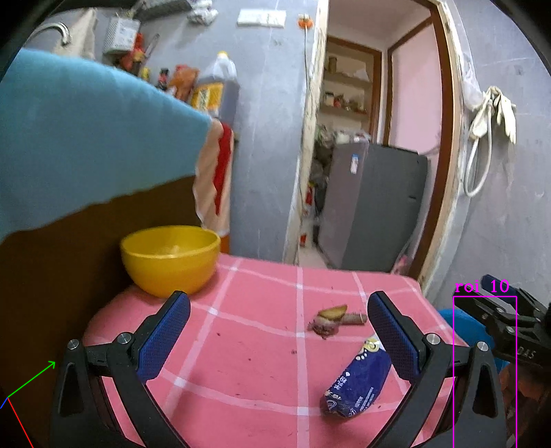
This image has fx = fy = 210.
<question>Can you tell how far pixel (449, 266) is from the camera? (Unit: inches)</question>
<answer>31.5</answer>
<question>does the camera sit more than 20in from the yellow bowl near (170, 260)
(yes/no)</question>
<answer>no</answer>
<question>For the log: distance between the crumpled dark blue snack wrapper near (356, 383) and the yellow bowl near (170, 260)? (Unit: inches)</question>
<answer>8.5</answer>
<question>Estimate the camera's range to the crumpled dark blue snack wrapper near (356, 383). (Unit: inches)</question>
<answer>5.8</answer>
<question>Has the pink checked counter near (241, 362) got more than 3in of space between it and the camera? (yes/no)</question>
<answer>yes</answer>
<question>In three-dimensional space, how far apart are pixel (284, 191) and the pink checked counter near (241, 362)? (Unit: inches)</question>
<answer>23.4</answer>
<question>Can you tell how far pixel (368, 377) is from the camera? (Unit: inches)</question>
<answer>6.0</answer>
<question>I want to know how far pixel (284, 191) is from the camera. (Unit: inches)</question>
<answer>27.7</answer>
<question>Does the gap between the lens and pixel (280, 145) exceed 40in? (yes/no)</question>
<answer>no</answer>
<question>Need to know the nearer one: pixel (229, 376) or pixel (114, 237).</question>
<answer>pixel (229, 376)</answer>
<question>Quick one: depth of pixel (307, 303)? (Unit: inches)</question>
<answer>11.3</answer>
